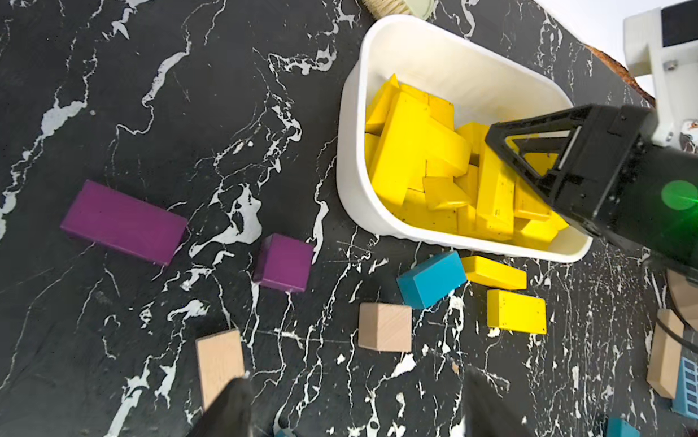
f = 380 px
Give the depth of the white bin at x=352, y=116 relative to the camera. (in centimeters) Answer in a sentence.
Relative to the camera, the white bin at x=352, y=116 sits at a depth of 25.8 cm.
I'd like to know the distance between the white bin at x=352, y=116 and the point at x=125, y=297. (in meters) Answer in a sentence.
The segment joining the white bin at x=352, y=116 and the point at x=125, y=297 has a length of 0.175 m.
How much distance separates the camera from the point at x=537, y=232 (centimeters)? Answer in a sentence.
In camera coordinates, the point at x=537, y=232 has a depth of 33.1 cm.
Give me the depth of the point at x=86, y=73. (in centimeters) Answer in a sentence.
In camera coordinates, the point at x=86, y=73 has a depth of 24.2 cm.
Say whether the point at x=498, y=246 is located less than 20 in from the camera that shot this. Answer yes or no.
yes
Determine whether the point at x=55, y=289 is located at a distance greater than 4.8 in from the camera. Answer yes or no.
yes
